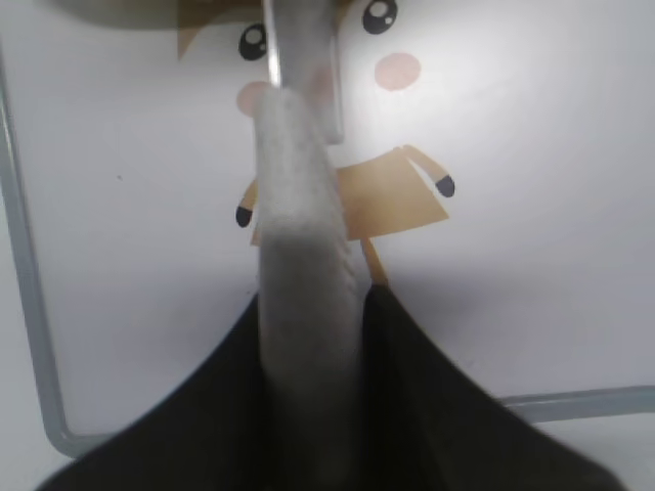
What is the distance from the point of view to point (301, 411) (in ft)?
0.30

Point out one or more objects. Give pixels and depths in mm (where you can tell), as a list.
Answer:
- grey handle (303, 235)
- board (531, 204): 140 mm

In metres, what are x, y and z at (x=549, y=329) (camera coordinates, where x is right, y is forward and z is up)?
(0.062, 0.144, -0.029)

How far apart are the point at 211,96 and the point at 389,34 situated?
56 millimetres

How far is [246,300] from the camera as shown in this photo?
15.9 cm

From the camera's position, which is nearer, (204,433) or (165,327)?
(204,433)

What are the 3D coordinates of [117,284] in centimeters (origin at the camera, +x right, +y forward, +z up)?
(-7.0, 16.7, -1.9)

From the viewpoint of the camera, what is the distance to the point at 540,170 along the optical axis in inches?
5.47

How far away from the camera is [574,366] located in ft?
0.47

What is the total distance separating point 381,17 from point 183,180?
77mm

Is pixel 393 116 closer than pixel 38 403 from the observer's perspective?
Yes

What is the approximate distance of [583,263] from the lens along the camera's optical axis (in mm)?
140

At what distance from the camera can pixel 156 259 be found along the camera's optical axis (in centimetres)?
16.3

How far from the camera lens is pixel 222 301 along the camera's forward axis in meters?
0.16

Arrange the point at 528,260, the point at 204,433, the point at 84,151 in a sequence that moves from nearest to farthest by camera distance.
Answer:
the point at 204,433 < the point at 528,260 < the point at 84,151

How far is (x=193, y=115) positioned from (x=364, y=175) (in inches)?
2.21

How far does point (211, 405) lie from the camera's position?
7.4cm

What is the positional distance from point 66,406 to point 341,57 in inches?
5.86
